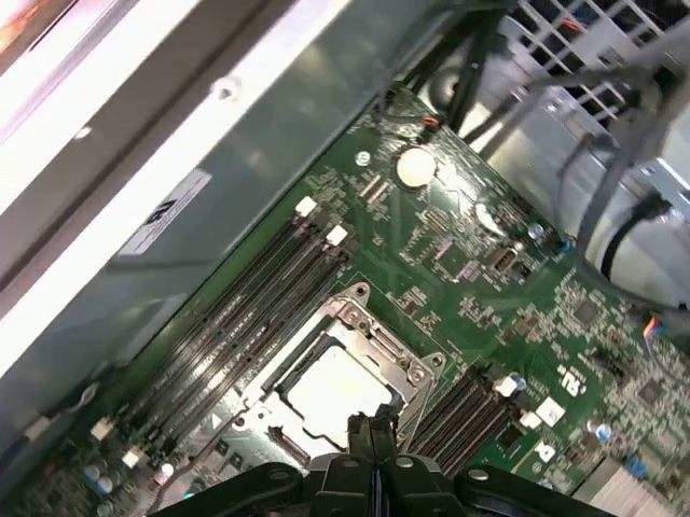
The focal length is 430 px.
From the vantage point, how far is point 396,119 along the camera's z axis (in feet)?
0.745

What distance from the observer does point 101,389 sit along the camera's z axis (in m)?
0.216

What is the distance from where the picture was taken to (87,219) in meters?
0.073

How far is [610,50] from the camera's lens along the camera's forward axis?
7.67 inches

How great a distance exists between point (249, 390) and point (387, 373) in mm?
73

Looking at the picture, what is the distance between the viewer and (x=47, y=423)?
0.606 ft

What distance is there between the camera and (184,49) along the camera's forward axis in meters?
0.073

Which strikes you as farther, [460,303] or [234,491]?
[460,303]

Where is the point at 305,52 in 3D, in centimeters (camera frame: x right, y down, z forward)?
(-0.7, -3.8, 7.7)

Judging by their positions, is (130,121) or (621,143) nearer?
(130,121)

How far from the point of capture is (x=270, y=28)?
0.241ft

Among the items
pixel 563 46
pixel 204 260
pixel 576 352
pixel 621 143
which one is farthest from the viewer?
pixel 576 352

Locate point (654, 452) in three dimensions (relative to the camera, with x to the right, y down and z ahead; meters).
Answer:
(0.175, 0.106, 0.238)

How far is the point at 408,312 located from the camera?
0.229 metres

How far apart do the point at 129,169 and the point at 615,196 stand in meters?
0.261

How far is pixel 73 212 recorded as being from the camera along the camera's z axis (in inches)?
2.86

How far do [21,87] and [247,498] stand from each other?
0.869ft

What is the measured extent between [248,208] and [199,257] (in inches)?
1.21

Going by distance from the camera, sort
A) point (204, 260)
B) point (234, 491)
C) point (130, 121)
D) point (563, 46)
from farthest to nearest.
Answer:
1. point (563, 46)
2. point (204, 260)
3. point (234, 491)
4. point (130, 121)

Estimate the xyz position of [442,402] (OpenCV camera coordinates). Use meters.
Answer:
(0.053, 0.074, 0.228)

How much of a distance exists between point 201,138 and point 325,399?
0.571 ft

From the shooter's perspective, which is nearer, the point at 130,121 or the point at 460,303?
the point at 130,121

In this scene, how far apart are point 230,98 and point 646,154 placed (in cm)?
15.5
